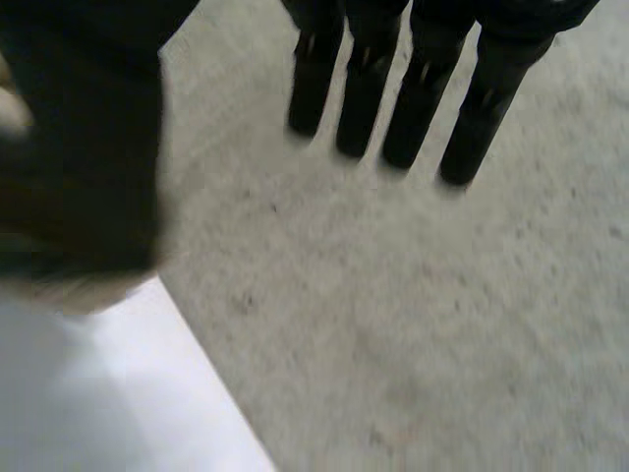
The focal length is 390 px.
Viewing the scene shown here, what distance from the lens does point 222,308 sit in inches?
18.42

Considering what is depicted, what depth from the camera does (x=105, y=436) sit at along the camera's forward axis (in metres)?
0.249

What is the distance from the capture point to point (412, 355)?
42.2 centimetres

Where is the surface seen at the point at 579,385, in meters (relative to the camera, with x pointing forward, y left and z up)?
(0.391, -0.273, -0.156)

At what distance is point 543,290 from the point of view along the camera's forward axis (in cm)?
41.6

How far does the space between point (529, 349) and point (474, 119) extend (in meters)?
0.376

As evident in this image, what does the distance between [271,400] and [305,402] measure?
38 mm

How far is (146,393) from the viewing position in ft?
1.011

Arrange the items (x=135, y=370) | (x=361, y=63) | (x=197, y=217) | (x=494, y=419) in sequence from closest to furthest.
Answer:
(x=361, y=63) < (x=135, y=370) < (x=494, y=419) < (x=197, y=217)

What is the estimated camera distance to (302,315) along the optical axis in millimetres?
451

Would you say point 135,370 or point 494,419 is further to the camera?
point 494,419

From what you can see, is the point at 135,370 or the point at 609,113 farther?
the point at 609,113

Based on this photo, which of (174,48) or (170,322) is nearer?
(170,322)

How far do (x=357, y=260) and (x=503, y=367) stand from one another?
7.55 inches

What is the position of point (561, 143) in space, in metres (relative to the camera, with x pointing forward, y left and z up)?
(0.449, -0.293, 0.105)

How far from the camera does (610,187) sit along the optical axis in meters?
0.428

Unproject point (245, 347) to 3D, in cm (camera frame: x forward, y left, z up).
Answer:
(45.3, 7.7, -13.4)

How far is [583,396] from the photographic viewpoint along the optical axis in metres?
0.388

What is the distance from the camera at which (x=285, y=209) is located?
484mm

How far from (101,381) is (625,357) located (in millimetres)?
483

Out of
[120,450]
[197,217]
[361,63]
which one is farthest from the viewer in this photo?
[197,217]

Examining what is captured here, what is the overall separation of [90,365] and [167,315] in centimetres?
15.3

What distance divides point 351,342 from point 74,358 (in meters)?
0.272
